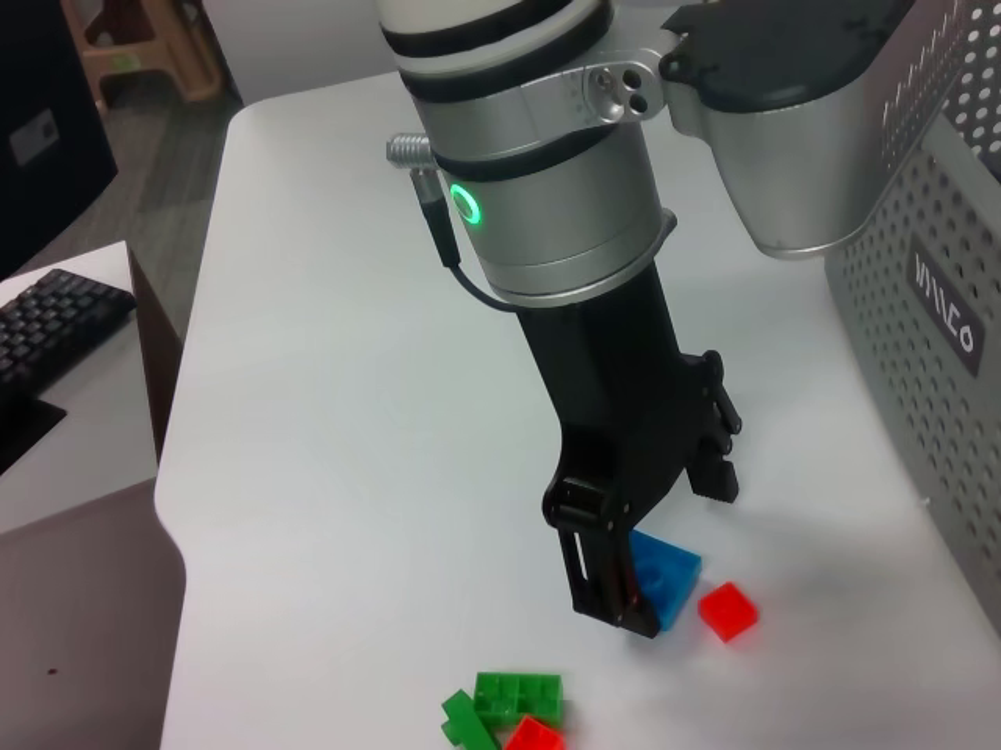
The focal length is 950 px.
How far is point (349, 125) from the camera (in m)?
0.683
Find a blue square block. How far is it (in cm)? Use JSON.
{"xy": [668, 569], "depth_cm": 36.9}
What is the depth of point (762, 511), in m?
0.390
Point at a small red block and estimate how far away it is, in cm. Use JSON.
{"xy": [728, 610], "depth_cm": 35.4}
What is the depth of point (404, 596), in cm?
39.3
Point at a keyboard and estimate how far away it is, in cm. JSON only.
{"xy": [64, 316], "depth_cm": 89.7}
